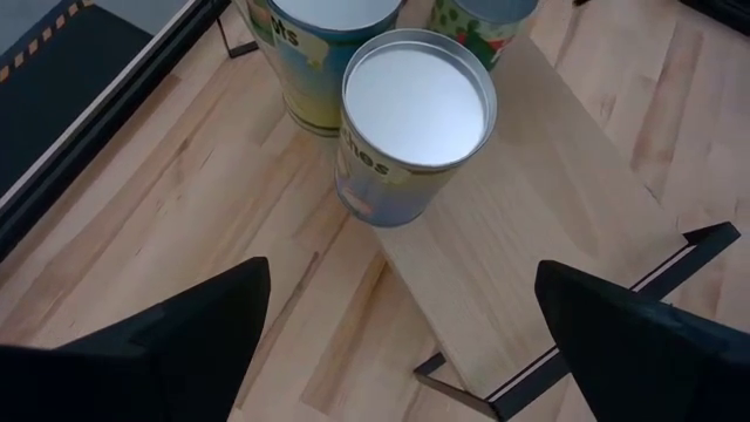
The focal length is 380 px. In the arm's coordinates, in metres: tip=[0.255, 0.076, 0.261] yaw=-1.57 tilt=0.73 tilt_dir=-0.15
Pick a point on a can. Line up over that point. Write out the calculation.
Can: at (417, 93)
Spot straight below the gripper: (352, 337)
Gap right in the image ≈ 0.011 m
Gap up in the image ≈ 0.086 m
Image right, in the arm's axes = (cos(yaw), sin(yaw)) = (cos(-1.57), sin(-1.57)) = (0.001, -1.000)
Image up, in the arm's axes = (-sin(yaw), cos(yaw)) = (1.000, 0.001)
Move = gap right · image right + gap up · image up = 0.011 · (0.001, -1.000) + 0.086 · (1.000, 0.001) = (0.086, -0.011) m
Target = tip + move = (0.255, 0.076) + (0.086, -0.011) = (0.341, 0.065) m
Distance to move = √(0.086² + (-0.011)²) = 0.087 m
Lined up already (within 0.02 m)? 0.087 ≥ 0.02, so no
